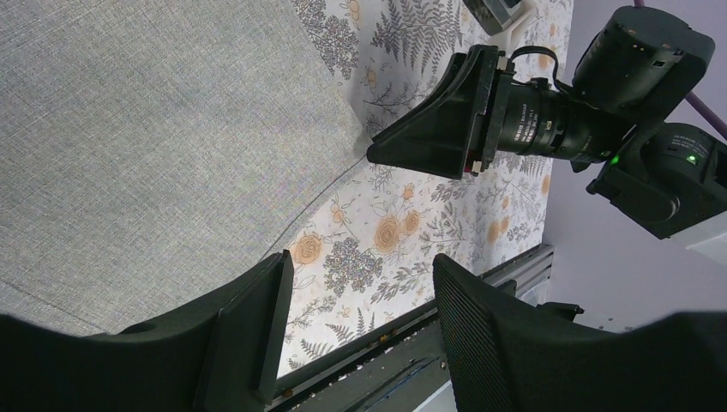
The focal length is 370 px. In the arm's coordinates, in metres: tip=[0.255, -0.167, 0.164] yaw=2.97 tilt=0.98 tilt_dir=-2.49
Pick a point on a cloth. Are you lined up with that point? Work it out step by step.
Cloth: at (183, 135)
Spot straight below the gripper: (203, 203)
Offset right in the image ≈ -0.009 m
Offset up in the image ≈ 0.046 m
Image right, in the arm's axes = (cos(yaw), sin(yaw)) = (cos(2.97), sin(2.97)) = (-0.985, 0.171)
Image up, in the arm's axes = (-sin(yaw), cos(yaw)) = (-0.171, -0.985)
Move = offset right × image right + offset up × image up = -0.009 × (-0.985, 0.171) + 0.046 × (-0.171, -0.985) = (0.001, -0.047) m
Goal = tip + move = (0.255, -0.167) + (0.001, -0.047) = (0.256, -0.214) m
Distance to move = √(0.001² + (-0.047)²) = 0.047 m
Lined up (within 0.02 m)? 0.047 ≥ 0.02, so no
